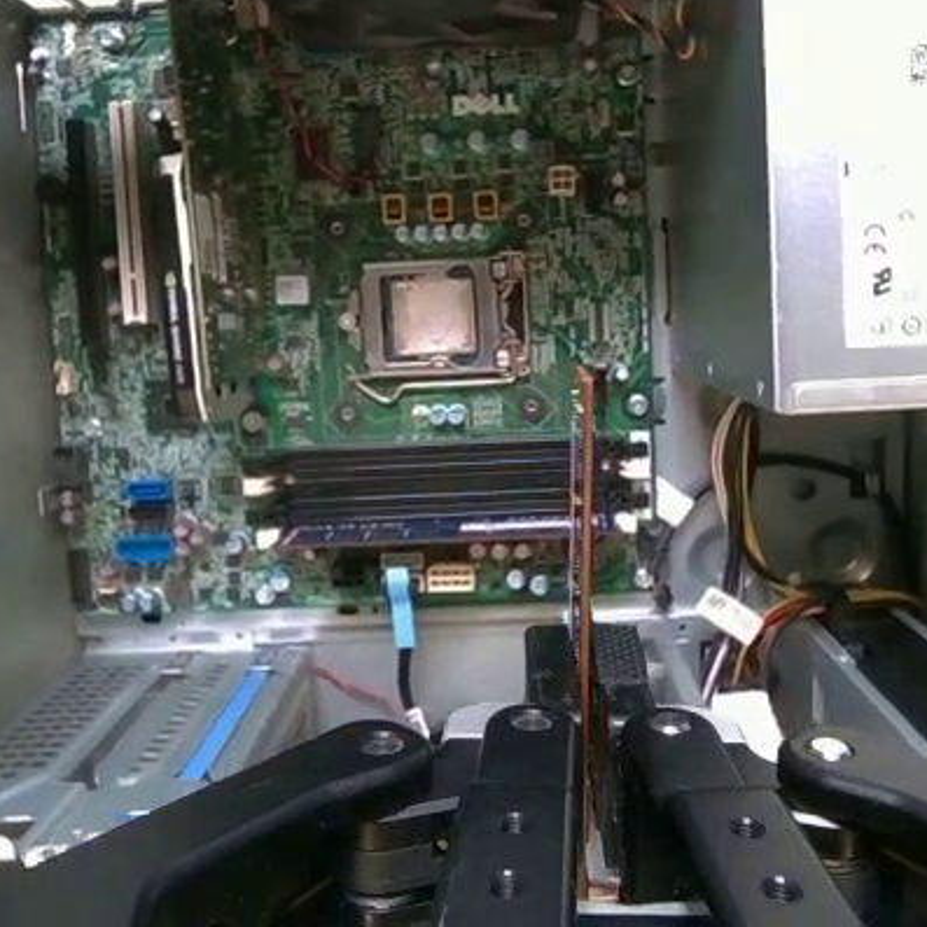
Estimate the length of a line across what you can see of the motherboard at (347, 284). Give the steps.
Real span: about 24.6 cm
Opposite edges: (46, 293), (648, 277)
Apparent span = sqrt((648 - 46)^2 + (293 - 277)^2) = 602 px
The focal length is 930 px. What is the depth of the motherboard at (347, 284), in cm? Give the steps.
Depth = focal length * real span / apparent span = 930 * 24.6 / 602 = 38.0 cm
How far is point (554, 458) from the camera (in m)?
0.374
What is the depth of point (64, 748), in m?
0.309
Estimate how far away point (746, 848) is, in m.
0.086
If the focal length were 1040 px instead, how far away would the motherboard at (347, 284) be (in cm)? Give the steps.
Depth = focal length * real span / apparent span = 1040 * 24.6 / 602 = 42.5 cm
